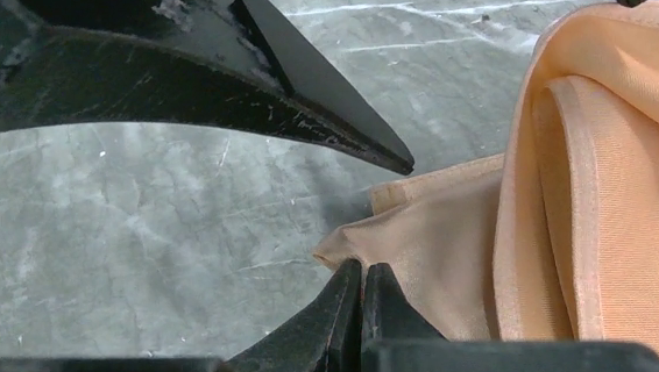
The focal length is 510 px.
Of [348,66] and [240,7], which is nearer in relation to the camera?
[240,7]

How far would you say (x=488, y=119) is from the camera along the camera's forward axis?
0.186 meters

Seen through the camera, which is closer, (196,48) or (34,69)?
(34,69)

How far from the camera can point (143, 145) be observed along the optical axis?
8.29 inches

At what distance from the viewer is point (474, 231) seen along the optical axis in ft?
0.499

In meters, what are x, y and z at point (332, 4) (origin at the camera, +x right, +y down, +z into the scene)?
(0.002, -0.086, 0.245)

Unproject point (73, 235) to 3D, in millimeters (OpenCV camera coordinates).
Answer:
(-91, 18, 190)

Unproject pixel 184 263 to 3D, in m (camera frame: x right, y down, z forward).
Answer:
(-0.048, 0.026, 0.174)

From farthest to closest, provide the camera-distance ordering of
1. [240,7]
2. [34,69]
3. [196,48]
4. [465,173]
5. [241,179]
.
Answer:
[241,179]
[465,173]
[240,7]
[196,48]
[34,69]

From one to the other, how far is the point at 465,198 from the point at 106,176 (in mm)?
137

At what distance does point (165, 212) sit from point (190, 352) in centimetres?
5.6

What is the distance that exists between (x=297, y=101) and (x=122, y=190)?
11.2 centimetres

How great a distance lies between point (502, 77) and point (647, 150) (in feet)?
0.227

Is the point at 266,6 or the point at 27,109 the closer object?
the point at 27,109

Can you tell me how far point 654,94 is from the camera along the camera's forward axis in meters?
0.140

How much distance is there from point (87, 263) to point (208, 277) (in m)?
0.045

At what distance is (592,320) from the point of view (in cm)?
12.5

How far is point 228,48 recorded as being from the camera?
0.103 m

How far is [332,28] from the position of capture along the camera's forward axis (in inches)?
9.20

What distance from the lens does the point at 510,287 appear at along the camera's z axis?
136 millimetres

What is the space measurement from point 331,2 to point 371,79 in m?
0.058

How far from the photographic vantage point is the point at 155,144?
0.689 ft

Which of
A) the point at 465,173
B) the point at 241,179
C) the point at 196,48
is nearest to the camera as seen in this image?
the point at 196,48
